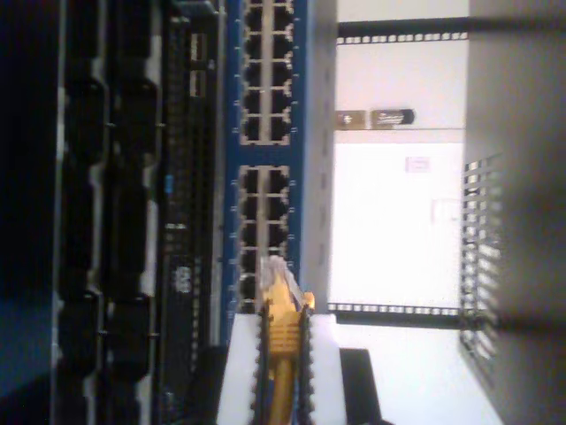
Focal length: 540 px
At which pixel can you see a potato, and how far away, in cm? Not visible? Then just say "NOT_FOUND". NOT_FOUND
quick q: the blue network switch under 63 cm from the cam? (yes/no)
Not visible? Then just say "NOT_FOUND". Yes
